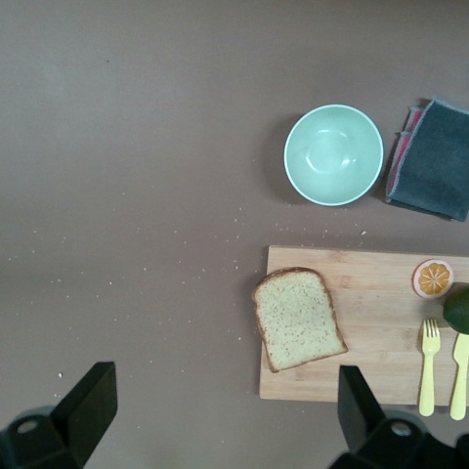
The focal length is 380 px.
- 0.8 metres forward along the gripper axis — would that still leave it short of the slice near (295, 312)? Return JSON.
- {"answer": false}
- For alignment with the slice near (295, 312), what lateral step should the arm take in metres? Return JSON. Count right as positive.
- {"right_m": 0.069}
